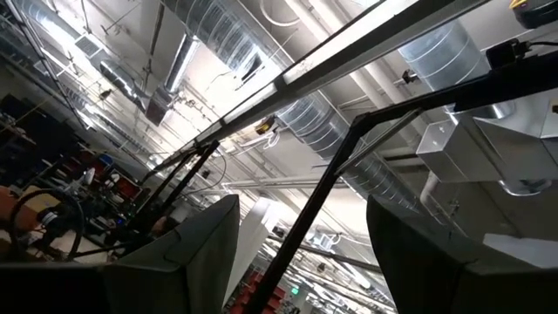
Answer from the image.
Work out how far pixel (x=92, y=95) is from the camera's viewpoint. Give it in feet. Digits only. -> 17.1
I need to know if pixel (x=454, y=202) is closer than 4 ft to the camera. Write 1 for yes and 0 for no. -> 0
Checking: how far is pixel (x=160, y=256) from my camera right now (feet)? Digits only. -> 0.2
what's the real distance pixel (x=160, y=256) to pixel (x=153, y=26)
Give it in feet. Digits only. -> 13.4
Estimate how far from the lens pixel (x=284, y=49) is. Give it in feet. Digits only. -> 8.2
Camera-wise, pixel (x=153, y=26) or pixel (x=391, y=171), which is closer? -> pixel (x=391, y=171)
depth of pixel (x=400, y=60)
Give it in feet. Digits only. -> 6.8
